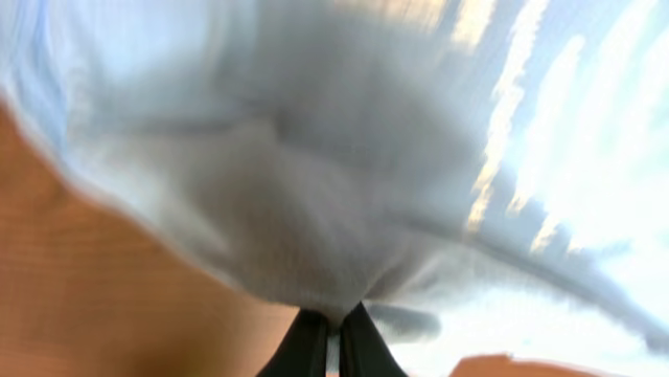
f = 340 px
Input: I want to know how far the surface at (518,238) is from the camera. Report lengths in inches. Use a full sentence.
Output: Relative to the camera, the surface at (518,238) sits at a depth of 6.6 inches.
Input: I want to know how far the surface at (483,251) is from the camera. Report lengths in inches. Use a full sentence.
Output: Relative to the camera, the surface at (483,251) sits at a depth of 6.5 inches.
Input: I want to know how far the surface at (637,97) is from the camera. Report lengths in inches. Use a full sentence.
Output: Relative to the camera, the surface at (637,97) sits at a depth of 5.8 inches.
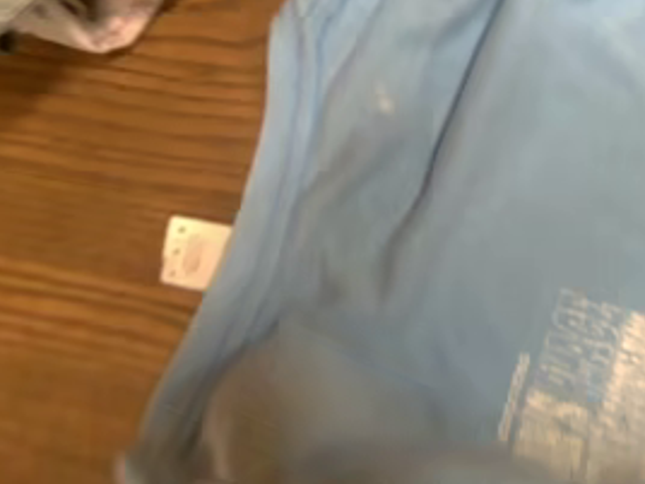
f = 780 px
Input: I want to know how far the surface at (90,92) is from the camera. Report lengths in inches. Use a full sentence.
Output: Relative to the camera, the surface at (90,92) sits at a depth of 12.2 inches.
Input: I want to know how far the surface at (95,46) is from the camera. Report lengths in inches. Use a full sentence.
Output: Relative to the camera, the surface at (95,46) sits at a depth of 11.4 inches.
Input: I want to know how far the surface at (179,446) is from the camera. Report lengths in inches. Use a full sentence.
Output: Relative to the camera, the surface at (179,446) sits at a depth of 10.9 inches.
